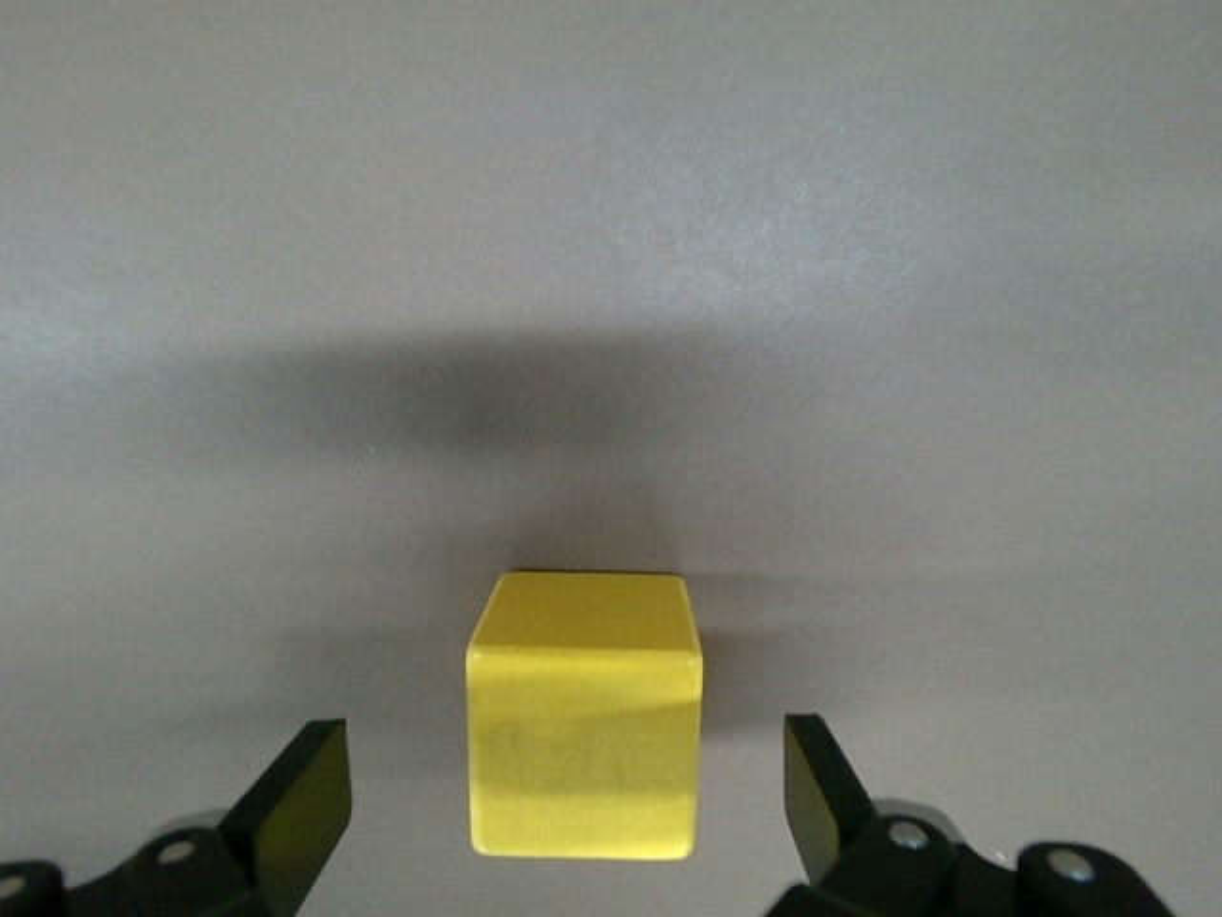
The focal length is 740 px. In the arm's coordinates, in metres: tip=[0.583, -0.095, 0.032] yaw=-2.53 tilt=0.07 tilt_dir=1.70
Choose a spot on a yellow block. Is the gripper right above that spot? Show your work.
Yellow block: pixel (583, 660)
Where the gripper would land: (566, 730)
Gap right in the picture ≈ 0.004 m
Gap up in the picture ≈ 0.017 m
Picture right, in the arm's axes = (cos(yaw), sin(yaw)) = (cos(-2.53), sin(-2.53)) = (-0.819, -0.574)
Picture up, in the arm's axes = (-sin(yaw), cos(yaw)) = (0.574, -0.819)
Move = gap right · picture right + gap up · picture up = 0.004 · (-0.819, -0.574) + 0.017 · (0.574, -0.819) = (0.006, -0.016) m
Goal = tip + move = (0.583, -0.095) + (0.006, -0.016) = (0.589, -0.111) m
Length of the move = √(0.006² + (-0.016)²) = 0.017 m
Lined up (within 0.02 m)? 0.017 < 0.02, so yes
